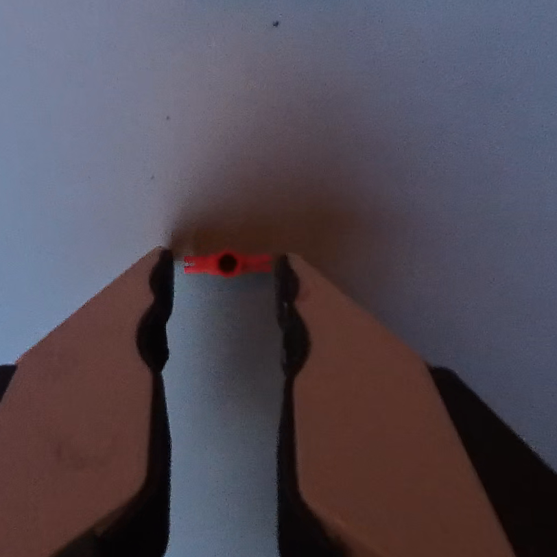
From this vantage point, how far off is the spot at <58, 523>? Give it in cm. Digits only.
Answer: 6.5
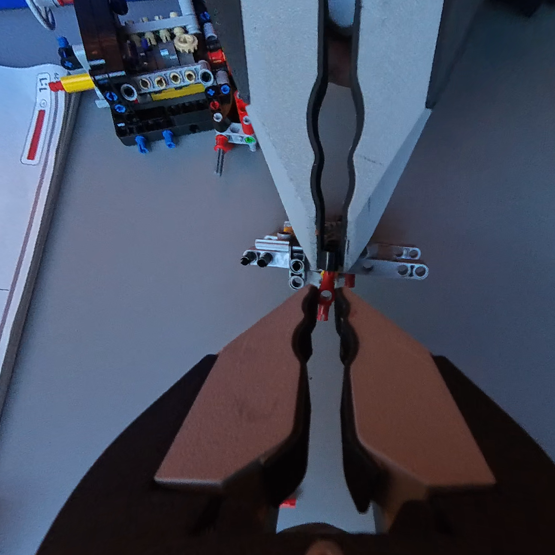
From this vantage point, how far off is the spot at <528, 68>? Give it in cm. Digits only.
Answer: 25.1
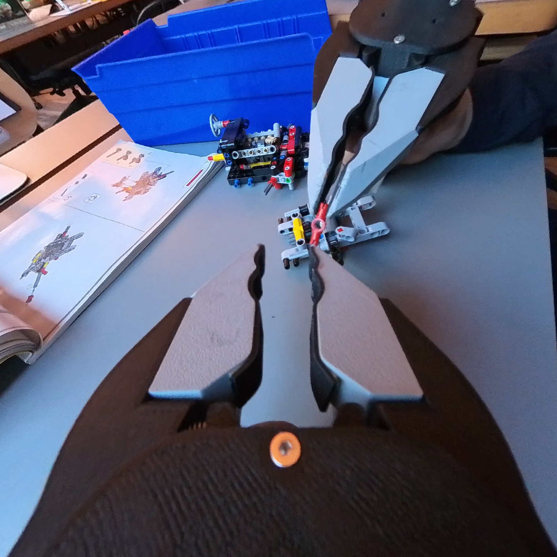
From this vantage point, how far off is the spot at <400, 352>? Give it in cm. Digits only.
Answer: 7.3
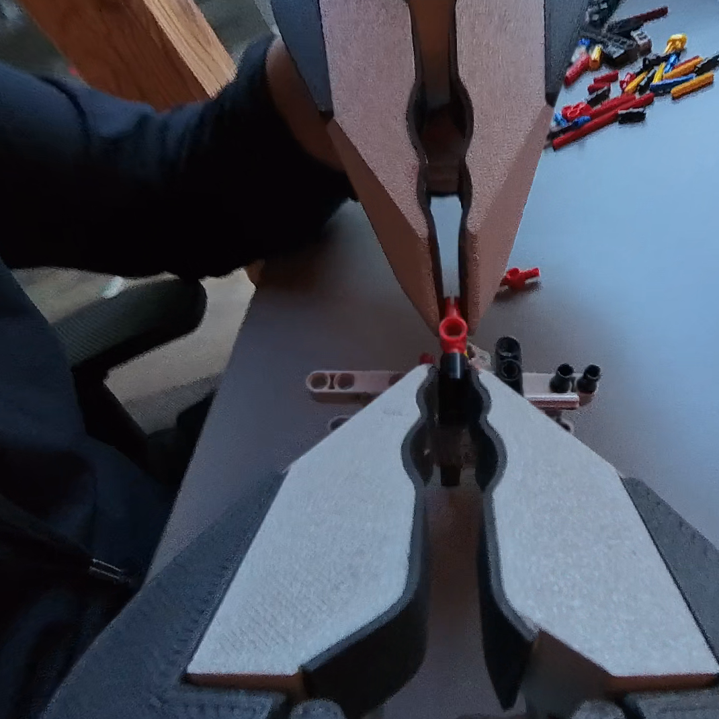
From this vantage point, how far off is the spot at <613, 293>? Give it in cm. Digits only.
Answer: 23.4
